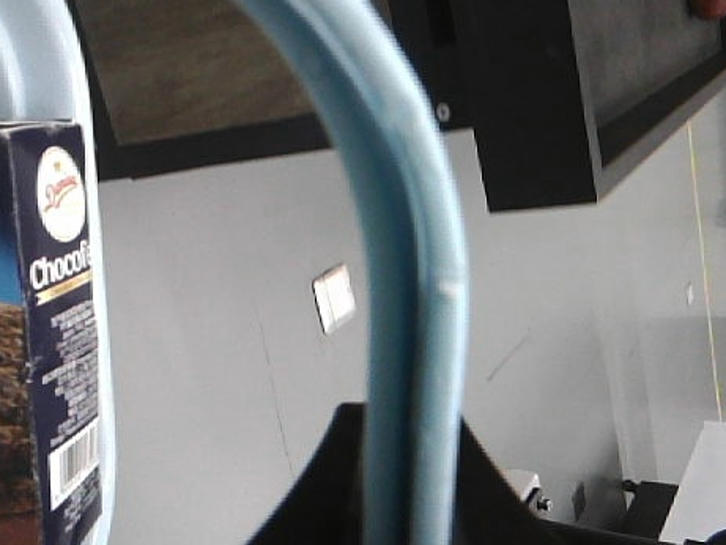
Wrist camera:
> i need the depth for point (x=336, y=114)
Roughly 7.7cm.
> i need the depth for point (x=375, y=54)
Roughly 7.5cm.
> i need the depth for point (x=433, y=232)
Roughly 7.8cm.
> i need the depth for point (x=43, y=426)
Roughly 22.2cm.
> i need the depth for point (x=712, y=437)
Roughly 284.7cm.
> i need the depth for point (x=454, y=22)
Roughly 67.2cm.
